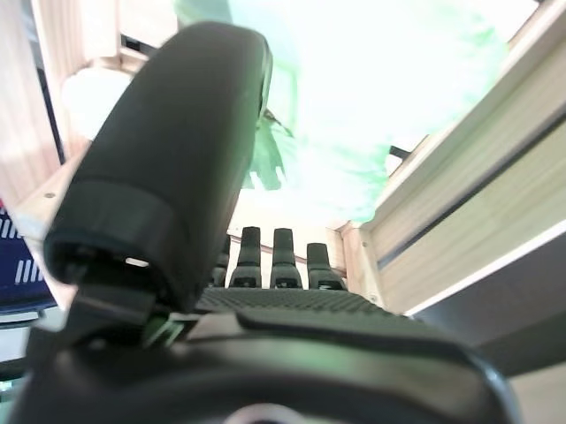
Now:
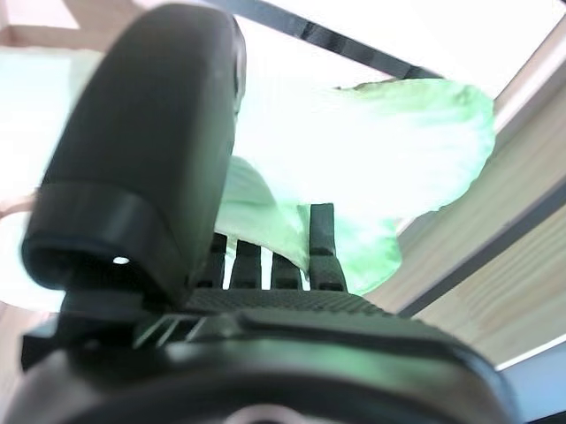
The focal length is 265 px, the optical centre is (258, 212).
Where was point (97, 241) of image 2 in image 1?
on the gripper
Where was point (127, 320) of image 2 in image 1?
on the gripper
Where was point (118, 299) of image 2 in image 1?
on the gripper
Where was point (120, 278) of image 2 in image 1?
on the gripper
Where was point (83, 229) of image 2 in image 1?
on the gripper
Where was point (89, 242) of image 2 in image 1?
on the gripper
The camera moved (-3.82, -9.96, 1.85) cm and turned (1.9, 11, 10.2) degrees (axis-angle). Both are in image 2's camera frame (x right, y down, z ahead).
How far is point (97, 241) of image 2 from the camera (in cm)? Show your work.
Match in image 1: it moves with the camera, so can't triangulate
Depth by eye: about 4.8 cm
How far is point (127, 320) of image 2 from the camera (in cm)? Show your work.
Match in image 1: it moves with the camera, so can't triangulate
Depth by eye: about 5.2 cm
